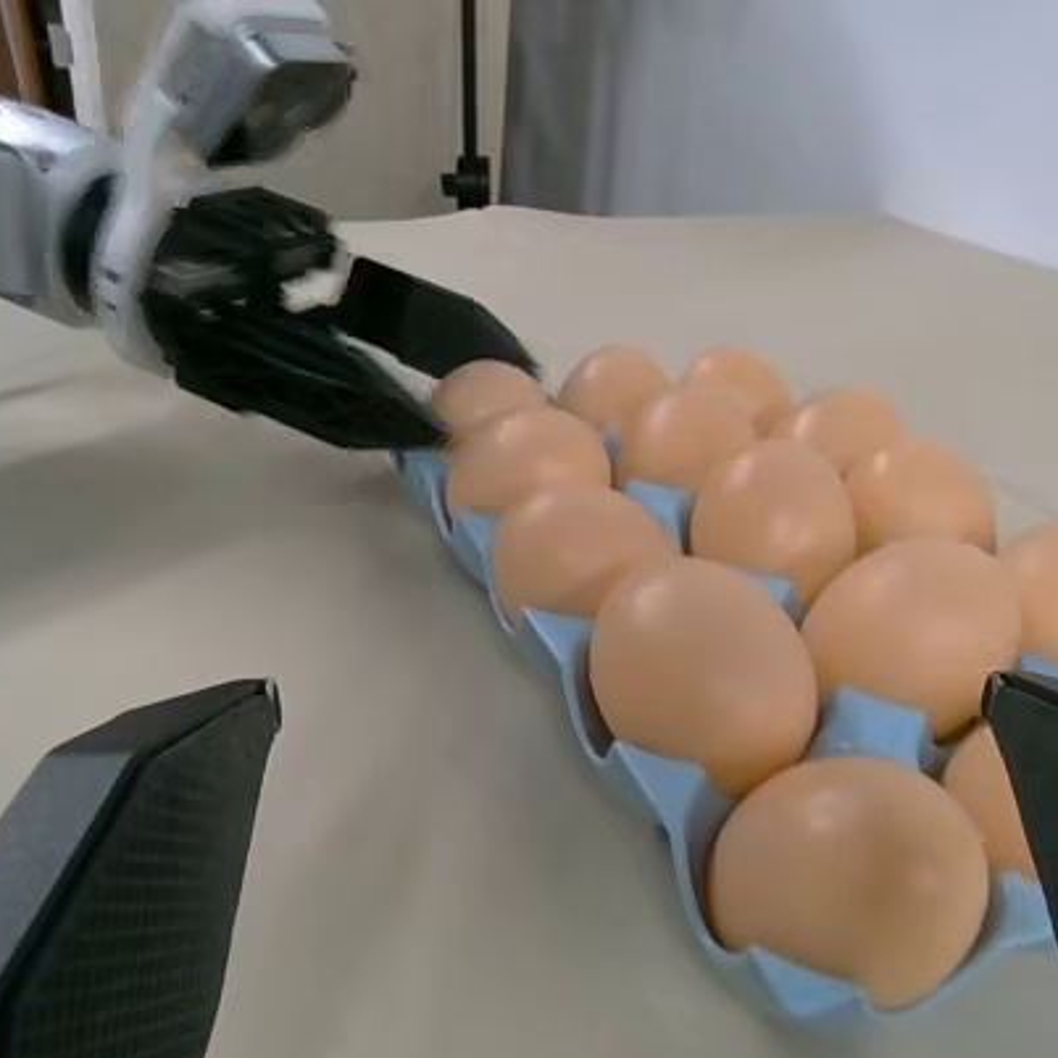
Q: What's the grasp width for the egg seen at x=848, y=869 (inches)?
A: It's about 1.7in across.
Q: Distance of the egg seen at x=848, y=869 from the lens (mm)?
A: It's about 163mm away.
